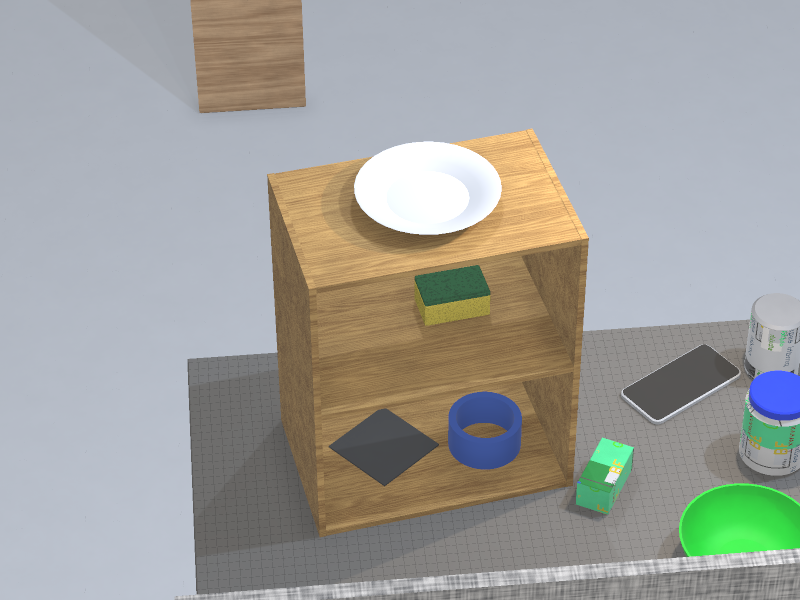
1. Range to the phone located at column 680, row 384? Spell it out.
Three hundred seven centimetres.
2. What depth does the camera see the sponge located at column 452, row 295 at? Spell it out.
Two hundred eighty-four centimetres.
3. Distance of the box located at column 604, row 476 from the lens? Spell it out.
Two hundred ninety centimetres.
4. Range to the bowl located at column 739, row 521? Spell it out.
Two hundred eighty-eight centimetres.
